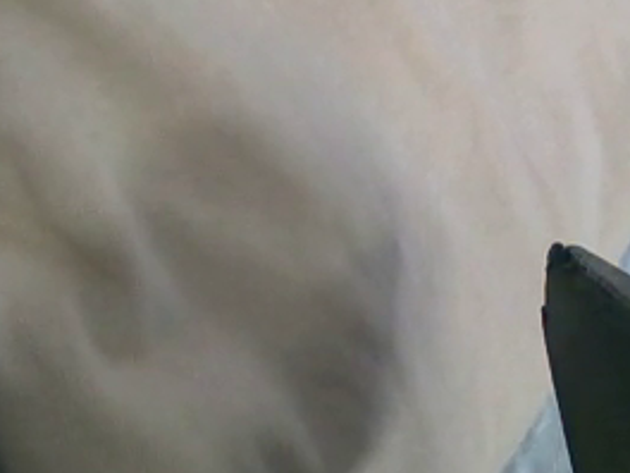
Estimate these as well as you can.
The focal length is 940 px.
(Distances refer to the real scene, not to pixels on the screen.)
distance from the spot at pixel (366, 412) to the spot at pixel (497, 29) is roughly 4 inches
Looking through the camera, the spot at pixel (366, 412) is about 7 inches away.
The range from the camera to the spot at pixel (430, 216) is 7 inches.
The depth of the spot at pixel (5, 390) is 5 inches.
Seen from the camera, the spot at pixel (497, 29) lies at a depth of 9 inches.
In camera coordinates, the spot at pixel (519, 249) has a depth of 8 inches.
